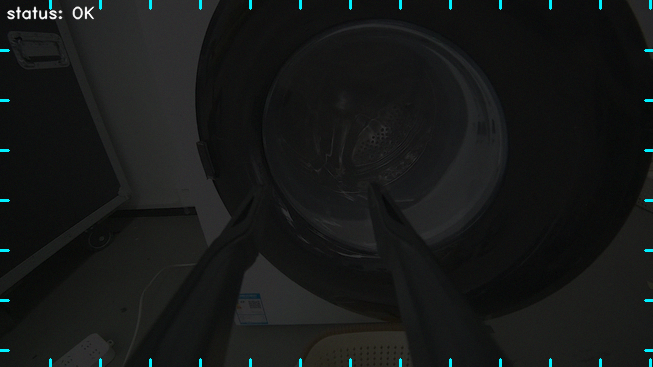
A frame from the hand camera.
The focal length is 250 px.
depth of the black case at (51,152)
About 74.2 cm

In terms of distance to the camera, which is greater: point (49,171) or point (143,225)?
Point (143,225)

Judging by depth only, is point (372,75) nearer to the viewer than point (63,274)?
Yes

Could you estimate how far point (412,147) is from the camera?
About 43.0 cm

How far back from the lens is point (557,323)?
About 55.8 cm

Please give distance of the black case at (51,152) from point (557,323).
About 148.7 cm

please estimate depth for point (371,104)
About 40.1 cm

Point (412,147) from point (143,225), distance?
About 120.0 cm

